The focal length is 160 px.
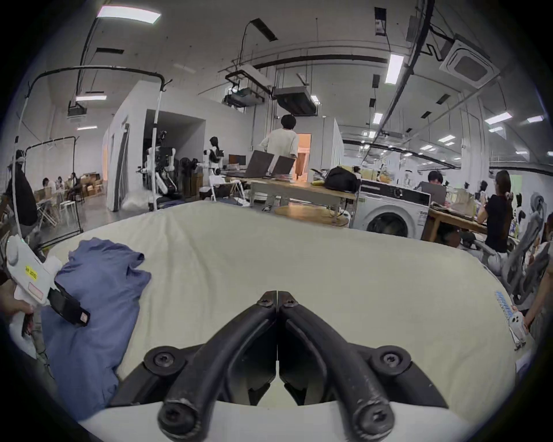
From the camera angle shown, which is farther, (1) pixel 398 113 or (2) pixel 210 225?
(1) pixel 398 113

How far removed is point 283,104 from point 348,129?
3.74 m

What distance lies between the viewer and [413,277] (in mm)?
385

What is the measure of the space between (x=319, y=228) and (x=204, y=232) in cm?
53.4

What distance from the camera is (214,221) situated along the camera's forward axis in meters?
0.73

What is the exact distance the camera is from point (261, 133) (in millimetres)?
5520

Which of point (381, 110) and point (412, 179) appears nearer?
point (412, 179)

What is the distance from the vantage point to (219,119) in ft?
14.37

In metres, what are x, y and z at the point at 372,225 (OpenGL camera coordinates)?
(0.725, -0.029, -1.104)

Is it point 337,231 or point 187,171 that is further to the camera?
point 187,171

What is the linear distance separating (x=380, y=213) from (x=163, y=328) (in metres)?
1.30

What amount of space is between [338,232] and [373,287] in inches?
17.30

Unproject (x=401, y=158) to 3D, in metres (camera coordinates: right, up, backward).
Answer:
(5.782, 2.932, -5.790)

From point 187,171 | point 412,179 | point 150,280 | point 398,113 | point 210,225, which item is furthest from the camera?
point 398,113

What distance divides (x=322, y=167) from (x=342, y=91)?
151.81 inches

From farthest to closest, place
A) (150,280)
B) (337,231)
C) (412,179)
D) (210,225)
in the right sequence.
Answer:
(412,179) > (337,231) > (210,225) > (150,280)

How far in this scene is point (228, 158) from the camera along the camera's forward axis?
4822 mm

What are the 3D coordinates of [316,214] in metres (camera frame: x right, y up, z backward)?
(0.393, 0.064, -1.572)

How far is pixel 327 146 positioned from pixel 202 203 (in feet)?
18.26

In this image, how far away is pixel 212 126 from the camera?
4228 millimetres

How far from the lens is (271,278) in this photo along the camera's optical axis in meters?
0.38

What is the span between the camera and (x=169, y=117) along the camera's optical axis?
10.698 feet

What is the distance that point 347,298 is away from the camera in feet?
1.05
